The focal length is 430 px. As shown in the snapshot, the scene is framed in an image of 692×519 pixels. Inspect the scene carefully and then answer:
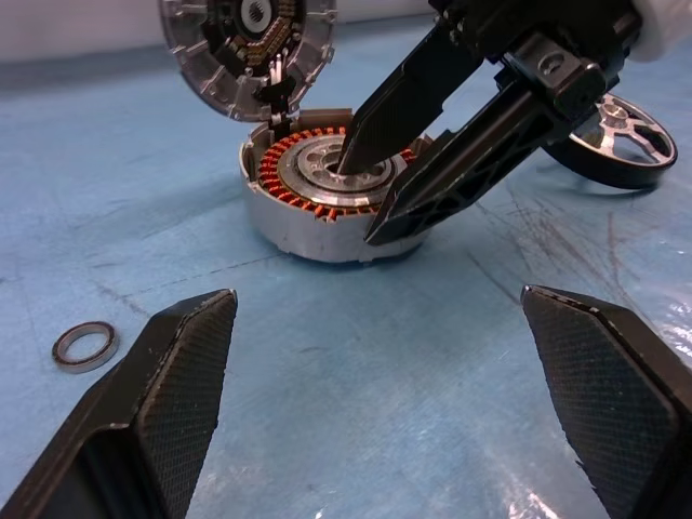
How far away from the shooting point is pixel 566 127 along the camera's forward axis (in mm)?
135

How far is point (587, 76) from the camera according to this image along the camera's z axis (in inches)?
4.69

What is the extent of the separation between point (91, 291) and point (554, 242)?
0.651 feet

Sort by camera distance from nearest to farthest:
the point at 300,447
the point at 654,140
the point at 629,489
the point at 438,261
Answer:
the point at 629,489
the point at 300,447
the point at 438,261
the point at 654,140

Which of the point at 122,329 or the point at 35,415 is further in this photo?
the point at 122,329

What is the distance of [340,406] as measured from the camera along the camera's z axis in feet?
0.43

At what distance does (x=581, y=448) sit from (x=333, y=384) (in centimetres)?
7.4

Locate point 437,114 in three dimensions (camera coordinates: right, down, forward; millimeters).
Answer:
(38, -61, 173)

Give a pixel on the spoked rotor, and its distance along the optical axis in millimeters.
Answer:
[619, 132], 234 millimeters

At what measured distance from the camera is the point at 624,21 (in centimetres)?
12.8

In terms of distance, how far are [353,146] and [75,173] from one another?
17.8cm

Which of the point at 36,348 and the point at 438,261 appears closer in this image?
the point at 36,348

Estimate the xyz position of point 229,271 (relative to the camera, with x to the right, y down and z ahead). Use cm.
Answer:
(-4.8, 0.3, 18.0)

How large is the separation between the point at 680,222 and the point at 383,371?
0.18 meters

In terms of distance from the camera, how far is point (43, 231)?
20.3 centimetres

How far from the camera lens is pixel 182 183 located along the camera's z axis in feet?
0.79

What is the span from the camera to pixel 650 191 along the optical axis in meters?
0.23

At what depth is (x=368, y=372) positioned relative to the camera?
13.9 cm

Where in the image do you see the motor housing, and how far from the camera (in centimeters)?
(283, 222), 17.3 centimeters
